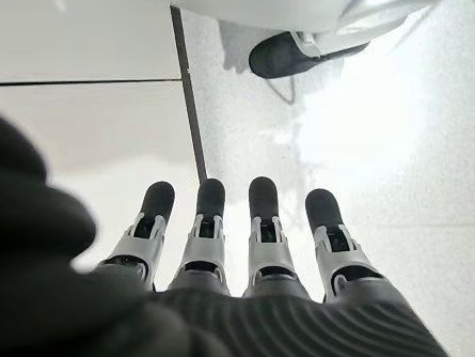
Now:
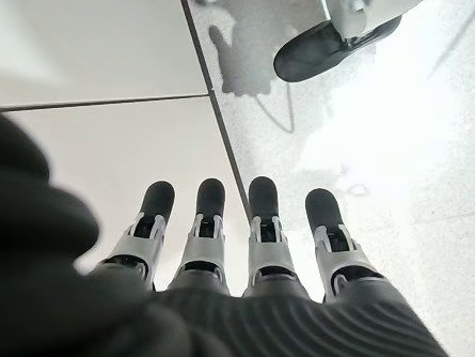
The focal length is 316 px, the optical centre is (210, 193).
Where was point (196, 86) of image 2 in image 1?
[170, 69]
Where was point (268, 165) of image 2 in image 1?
[232, 153]
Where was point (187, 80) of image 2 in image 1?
[161, 63]
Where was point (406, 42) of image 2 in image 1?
[371, 59]
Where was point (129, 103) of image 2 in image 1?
[100, 83]
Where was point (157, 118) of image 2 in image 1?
[127, 100]
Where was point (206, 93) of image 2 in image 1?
[179, 77]
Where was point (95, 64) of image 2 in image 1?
[70, 44]
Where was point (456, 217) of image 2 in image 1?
[388, 224]
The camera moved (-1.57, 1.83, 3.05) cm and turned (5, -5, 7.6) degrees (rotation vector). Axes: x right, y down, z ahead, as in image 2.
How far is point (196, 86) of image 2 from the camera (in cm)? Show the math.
Same point in image 1: (170, 69)
Lens distortion: small
Corrected for the turn = (170, 69) rotated by (-5, 5, -7.6) degrees = (185, 105)
Disparity in y = 105 − 86 = 19 px
Pixels from centre = 105 − 193 = -88 px
Depth = (focal length × move down − pixels from centre × move ahead) / disparity = (316 × 1.83 − (-88) × 3.05) / 19 = (578.28 − (-268.4)) / 19 = 846.68 / 19 = 44.6 cm
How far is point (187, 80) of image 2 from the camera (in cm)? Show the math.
Same point in image 1: (161, 63)
Lens distortion: small
Corrected for the turn = (161, 63) rotated by (-5, 5, -7.6) degrees = (176, 101)
Disparity in y = 101 − 80 = 21 px
Pixels from centre = 101 − 193 = -92 px
Depth = (focal length × move down − pixels from centre × move ahead) / disparity = (316 × 1.83 − (-92) × 3.05) / 21 = (578.28 − (-280.6)) / 21 = 858.88 / 21 = 40.9 cm
